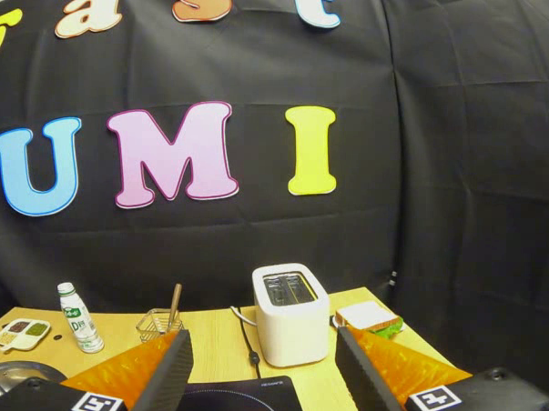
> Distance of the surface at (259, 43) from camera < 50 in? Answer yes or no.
yes
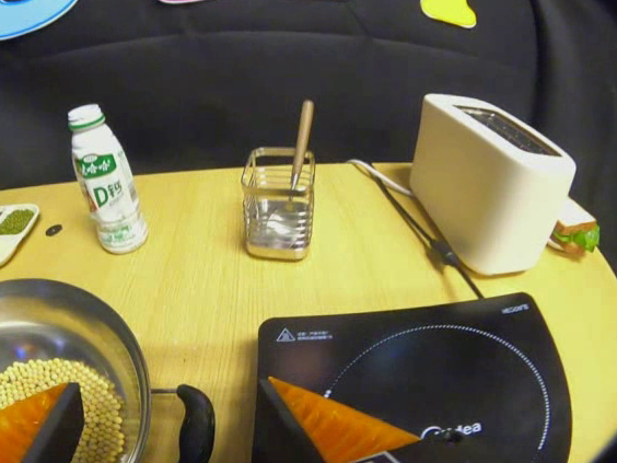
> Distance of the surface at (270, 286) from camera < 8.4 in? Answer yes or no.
no
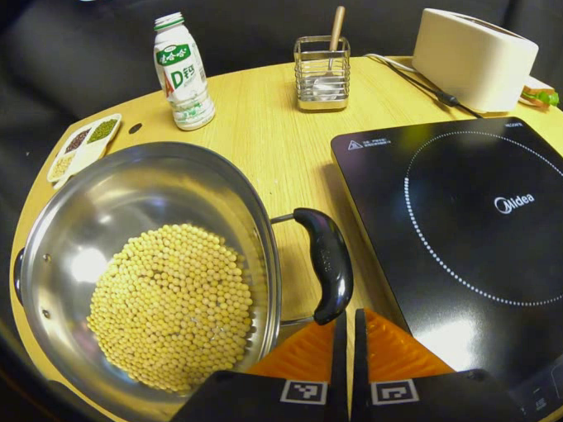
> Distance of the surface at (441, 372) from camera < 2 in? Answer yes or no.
no
